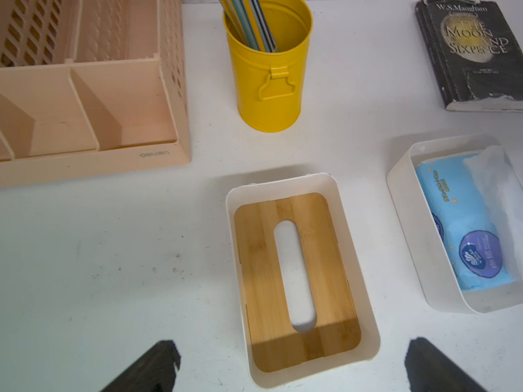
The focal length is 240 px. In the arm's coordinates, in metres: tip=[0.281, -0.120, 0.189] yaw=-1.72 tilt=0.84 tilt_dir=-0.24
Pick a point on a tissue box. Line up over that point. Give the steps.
Tissue box: pixel (445, 296)
Spot straight below the gripper: (278, 326)
Gap right in the image ≈ 0.172 m
Gap up in the image ≈ 0.027 m
Image right, in the arm's axes = (cos(yaw), sin(yaw)) = (cos(-1.72), sin(-1.72)) = (-0.149, -0.989)
Image up, in the arm's axes = (-sin(yaw), cos(yaw)) = (0.989, -0.149)
Move = gap right * image right + gap up * image up = 0.172 * (-0.149, -0.989) + 0.027 * (0.989, -0.149) = (0.001, -0.174) m
Goal = tip + move = (0.281, -0.120) + (0.001, -0.174) = (0.282, -0.294) m
Length of the move = sqrt(0.001^2 + (-0.174)^2) = 0.174 m
Lined up already (within 0.02 m)? 0.174 >= 0.02, so no
